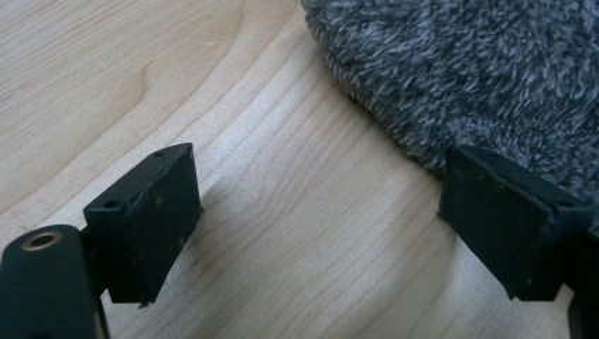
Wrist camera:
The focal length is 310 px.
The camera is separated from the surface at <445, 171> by 4.0 inches.
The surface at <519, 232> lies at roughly 2.6 inches from the camera.
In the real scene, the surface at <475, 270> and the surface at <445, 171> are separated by 1.3 inches, point to point.
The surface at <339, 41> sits 4.0 inches from the camera.
